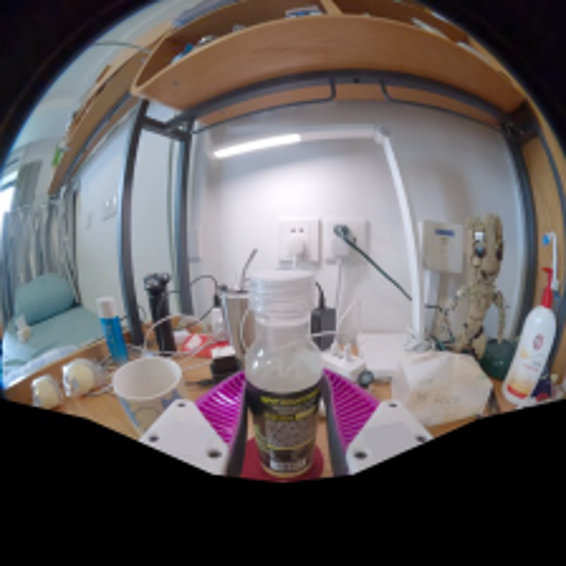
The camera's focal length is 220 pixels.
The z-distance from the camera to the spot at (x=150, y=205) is 58.7 cm.
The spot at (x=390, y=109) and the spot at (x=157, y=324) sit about 64.0 cm from each other.
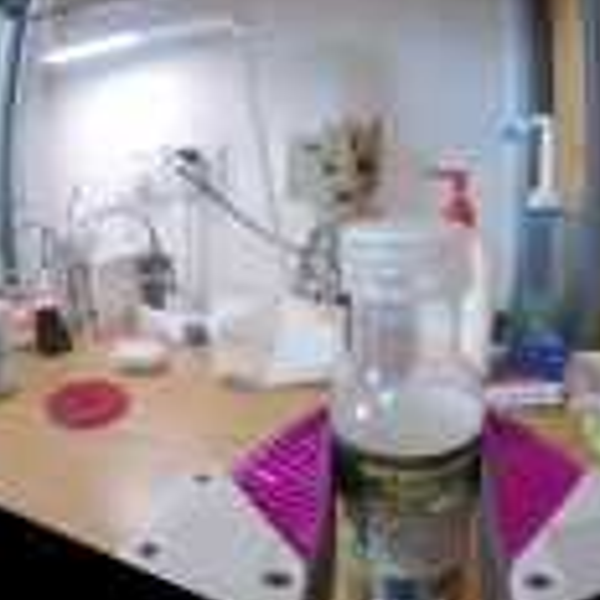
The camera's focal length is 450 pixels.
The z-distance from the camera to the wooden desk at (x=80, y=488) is 27.2 cm.
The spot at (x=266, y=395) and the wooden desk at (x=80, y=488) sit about 20.4 cm from each other.
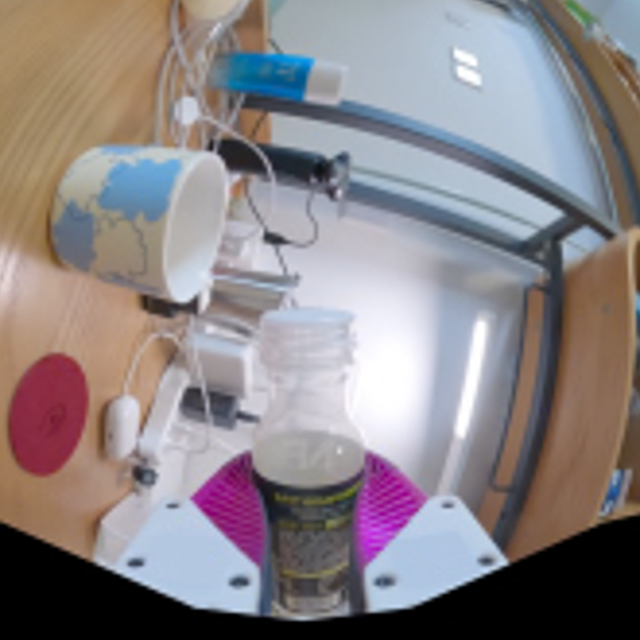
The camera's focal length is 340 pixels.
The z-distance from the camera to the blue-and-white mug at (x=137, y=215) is 12.7 cm.
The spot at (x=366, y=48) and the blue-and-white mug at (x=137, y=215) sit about 81.1 cm from each other.
